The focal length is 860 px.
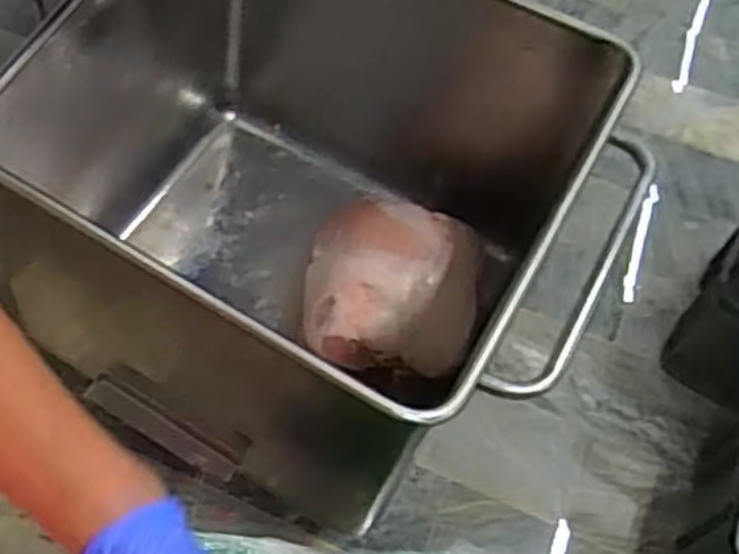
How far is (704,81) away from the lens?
2.073 m

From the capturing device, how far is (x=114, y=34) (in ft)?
4.963

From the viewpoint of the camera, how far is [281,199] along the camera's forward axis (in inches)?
63.02

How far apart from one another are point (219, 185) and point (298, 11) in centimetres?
34.2

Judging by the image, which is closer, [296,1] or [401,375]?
[401,375]

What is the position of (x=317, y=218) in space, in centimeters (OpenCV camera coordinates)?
(-9.5, -10.5, 154.3)

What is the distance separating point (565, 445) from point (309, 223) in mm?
609

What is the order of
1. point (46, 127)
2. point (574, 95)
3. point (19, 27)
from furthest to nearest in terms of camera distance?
point (19, 27), point (46, 127), point (574, 95)

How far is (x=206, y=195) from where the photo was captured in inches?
61.98

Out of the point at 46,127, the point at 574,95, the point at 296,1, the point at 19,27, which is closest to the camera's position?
the point at 574,95

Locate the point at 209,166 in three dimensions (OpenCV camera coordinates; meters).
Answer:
(-0.304, -0.209, 1.602)

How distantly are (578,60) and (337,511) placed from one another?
0.739m

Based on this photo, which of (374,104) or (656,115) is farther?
(656,115)

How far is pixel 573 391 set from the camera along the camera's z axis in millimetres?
1645

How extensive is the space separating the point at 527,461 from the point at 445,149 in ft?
1.895

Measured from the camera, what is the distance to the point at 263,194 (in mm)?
1601

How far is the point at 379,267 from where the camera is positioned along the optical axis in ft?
4.397

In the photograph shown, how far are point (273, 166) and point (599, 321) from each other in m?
0.706

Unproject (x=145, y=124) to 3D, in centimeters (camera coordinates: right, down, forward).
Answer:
(-43.8, -29.9, 163.8)

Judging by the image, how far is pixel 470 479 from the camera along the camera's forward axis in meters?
1.592

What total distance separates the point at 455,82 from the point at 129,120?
635mm

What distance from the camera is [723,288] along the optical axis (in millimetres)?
1496

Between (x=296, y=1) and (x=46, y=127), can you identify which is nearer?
(x=296, y=1)
